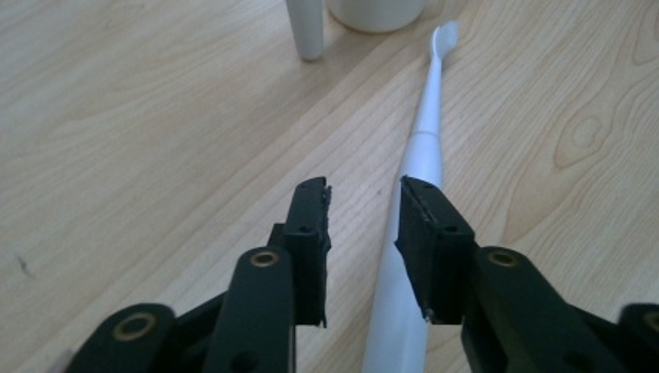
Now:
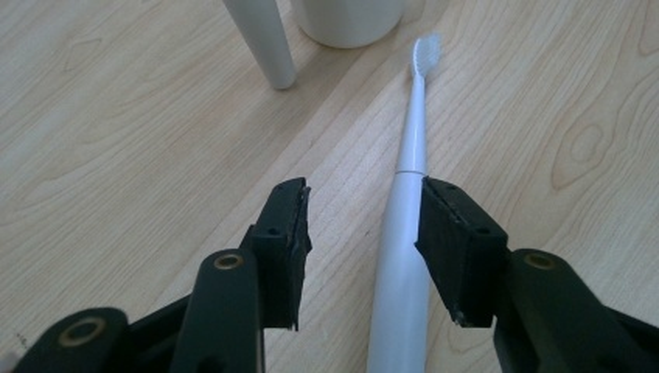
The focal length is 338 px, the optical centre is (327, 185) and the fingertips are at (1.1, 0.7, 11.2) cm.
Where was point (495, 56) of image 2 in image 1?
[504, 53]
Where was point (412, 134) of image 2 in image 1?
[429, 103]
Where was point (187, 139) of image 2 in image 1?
[214, 95]
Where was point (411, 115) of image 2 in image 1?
[428, 89]
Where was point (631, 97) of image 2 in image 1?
[627, 96]
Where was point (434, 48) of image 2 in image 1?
[452, 33]
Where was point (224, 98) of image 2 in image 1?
[253, 64]
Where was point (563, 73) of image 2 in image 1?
[565, 72]
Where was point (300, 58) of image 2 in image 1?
[328, 37]
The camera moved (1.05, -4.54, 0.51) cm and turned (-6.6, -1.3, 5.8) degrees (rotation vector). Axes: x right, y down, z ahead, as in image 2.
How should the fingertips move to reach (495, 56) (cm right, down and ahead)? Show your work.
In image 1: (504, 53)
Lens distortion: small
Without the rotation = (504, 53) rotated by (6.6, 1.3, -5.8) degrees = (507, -15)
Parallax in y = -15 - 56 = -71 px
Pixels from centre = -15 - 185 = -200 px
Depth = (focal length × move down - pixels from centre × move ahead) / parallax = (338 × (-4.54) - (-200) × 0.51) / (-71) = (-1534.52 - (-102)) / (-71) = -1432.52 / (-71) = 20.2 cm
Right of the camera = (x - centre x) × depth / focal length = (495 - 327) × 20.2 / 338 = 10.0 cm
Down from the camera = (y - centre y) × depth / focal length = (56 - 185) × 20.2 / 338 = -7.7 cm
From the fingertips = (right, down, depth) - fingertips = (10.0, -7.7, 20.2) - (1.1, 0.7, 11.2) = (8.9, -8.4, 9.0) cm
Between the fingers? no
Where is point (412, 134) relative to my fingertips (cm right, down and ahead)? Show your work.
In image 1: (429, 103)
Lens distortion: small
Without the rotation = (429, 103) rotated by (6.6, 1.3, -5.8) degrees = (430, 49)
Parallax in y = 49 - 134 = -85 px
Pixels from centre = 49 - 185 = -136 px
Depth = (focal length × move down - pixels from centre × move ahead) / parallax = (338 × (-4.54) - (-136) × 0.51) / (-85) = (-1534.52 - (-69.36)) / (-85) = -1465.16 / (-85) = 17.2 cm
Right of the camera = (x - centre x) × depth / focal length = (412 - 327) × 17.2 / 338 = 4.3 cm
Down from the camera = (y - centre y) × depth / focal length = (134 - 185) × 17.2 / 338 = -2.6 cm
From the fingertips = (right, down, depth) - fingertips = (4.3, -2.6, 17.2) - (1.1, 0.7, 11.2) = (3.2, -3.3, 6.0) cm
Between the fingers? no
